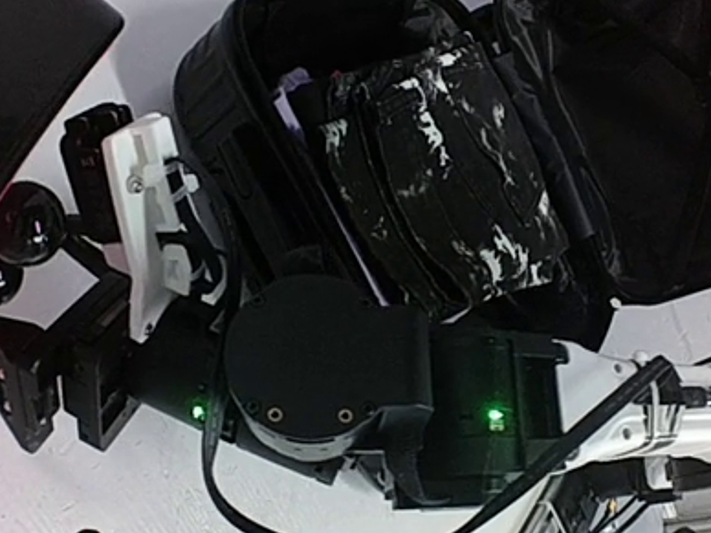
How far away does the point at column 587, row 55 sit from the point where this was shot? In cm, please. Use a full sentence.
The point at column 587, row 55 lies at roughly 65.8 centimeters from the camera.
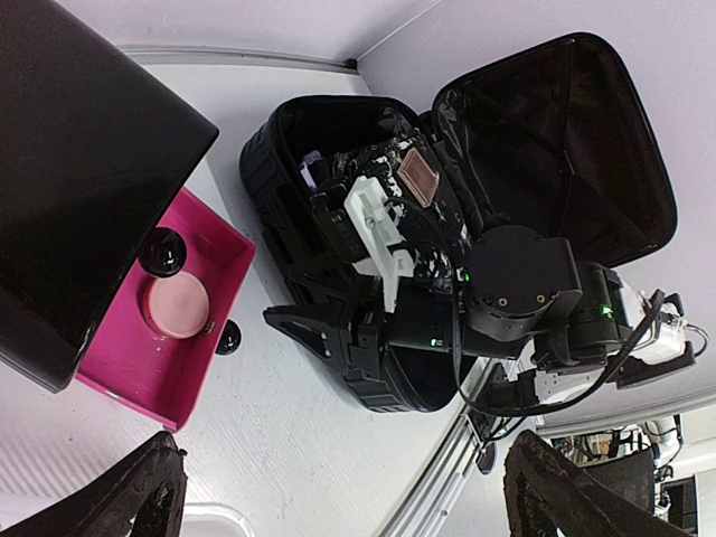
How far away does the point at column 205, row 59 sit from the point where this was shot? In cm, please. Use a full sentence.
The point at column 205, row 59 lies at roughly 49.0 centimeters from the camera.
